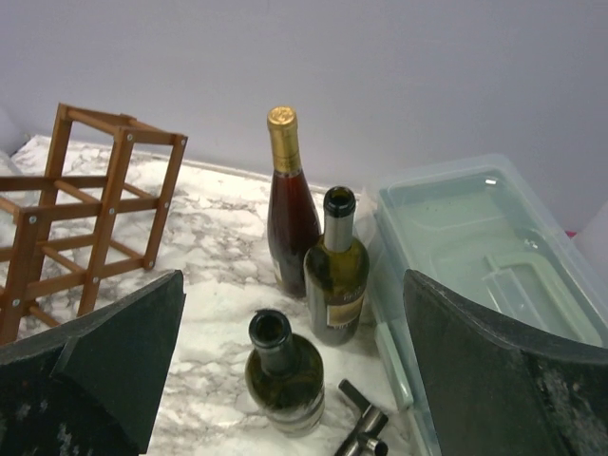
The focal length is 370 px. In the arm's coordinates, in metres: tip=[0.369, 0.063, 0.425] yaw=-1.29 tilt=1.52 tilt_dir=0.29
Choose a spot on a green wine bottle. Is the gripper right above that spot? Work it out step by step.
Green wine bottle: pixel (336, 265)
Spot straight below the gripper: (308, 411)
Offset right in the image: about 0.032 m
Offset up in the image: about 0.135 m
Image right, in the arm's axes = (cos(yaw), sin(yaw)) = (cos(-1.29), sin(-1.29)) = (0.277, -0.961)
Image up, in the arm's axes = (-sin(yaw), cos(yaw)) = (0.961, 0.277)
Move = offset right * image right + offset up * image up = 0.032 * (0.277, -0.961) + 0.135 * (0.961, 0.277) = (0.139, 0.007) m
New position = tip + move = (0.369, 0.063) + (0.139, 0.007) = (0.508, 0.070) m
Distance to move = sqrt(0.139^2 + 0.007^2) = 0.139 m
Lined up (within 0.02 m)? 0.139 >= 0.02, so no
